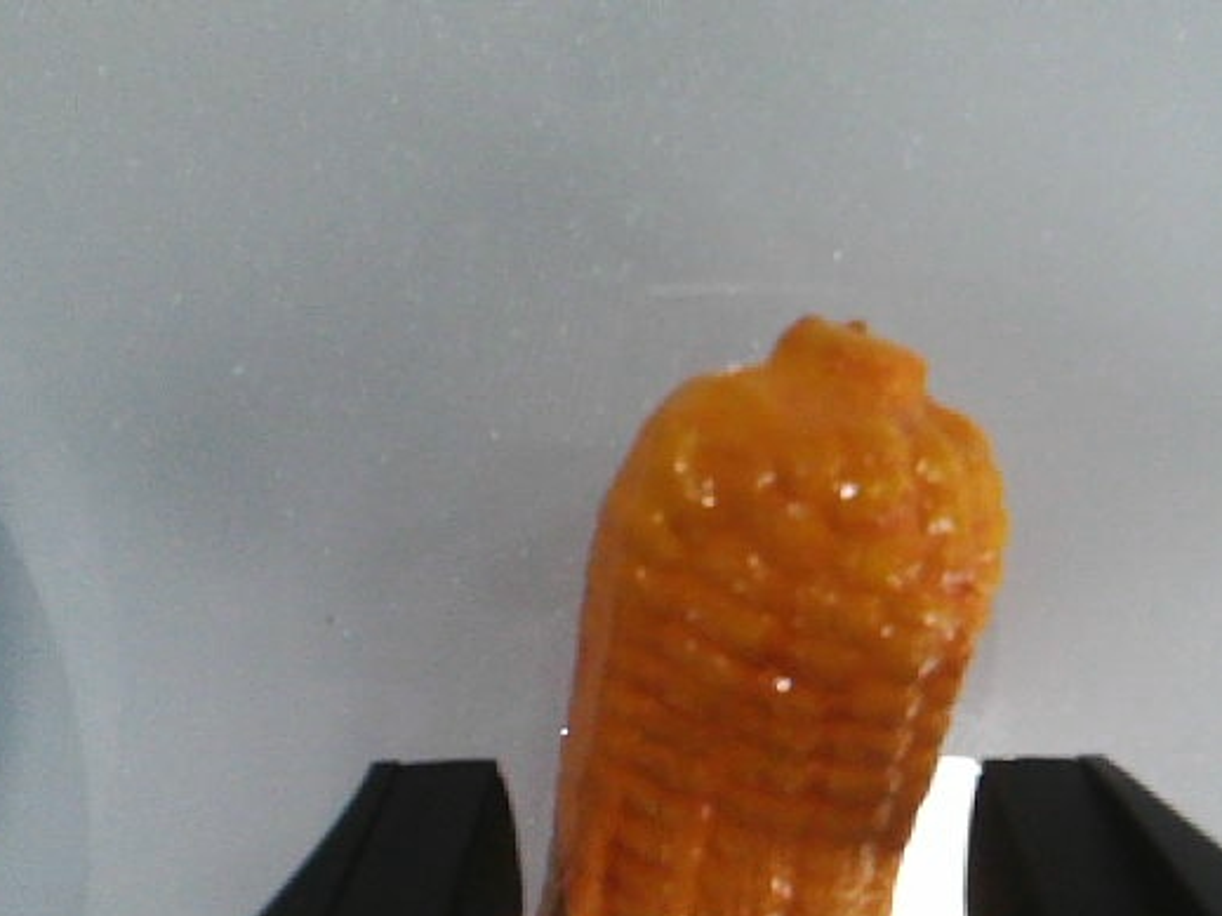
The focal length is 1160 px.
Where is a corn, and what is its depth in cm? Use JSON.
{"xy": [797, 554], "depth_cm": 10.9}
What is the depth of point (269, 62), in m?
0.152
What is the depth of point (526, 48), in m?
0.151
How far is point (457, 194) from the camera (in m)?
0.154
